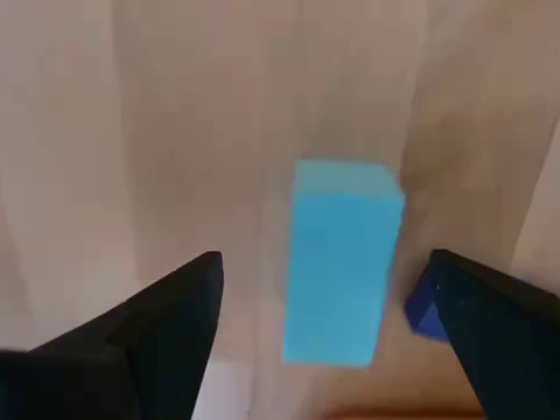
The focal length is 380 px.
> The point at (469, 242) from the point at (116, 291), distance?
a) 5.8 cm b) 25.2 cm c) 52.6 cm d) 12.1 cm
d
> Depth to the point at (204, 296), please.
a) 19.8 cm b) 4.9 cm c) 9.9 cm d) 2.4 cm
c
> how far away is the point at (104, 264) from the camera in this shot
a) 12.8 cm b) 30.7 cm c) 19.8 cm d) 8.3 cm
a
